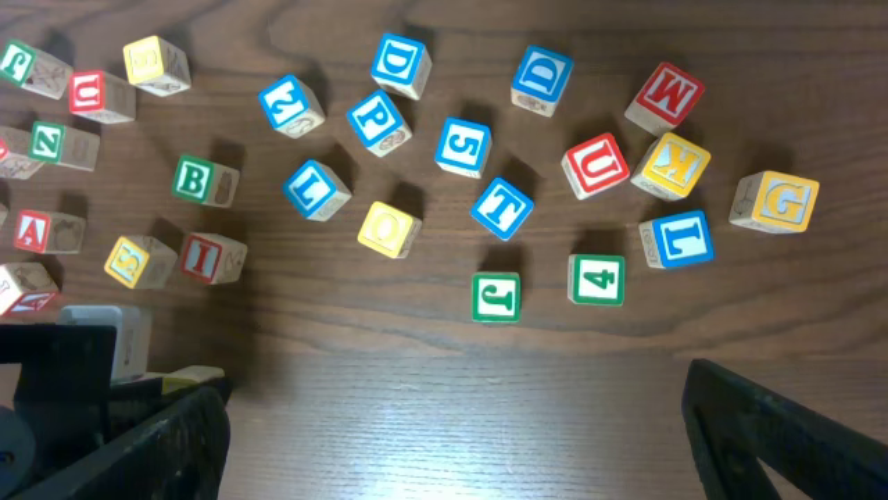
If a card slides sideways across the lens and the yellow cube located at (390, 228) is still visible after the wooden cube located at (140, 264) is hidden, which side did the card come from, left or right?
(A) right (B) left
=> B
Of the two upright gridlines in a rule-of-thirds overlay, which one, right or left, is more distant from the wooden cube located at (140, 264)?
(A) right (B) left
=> A
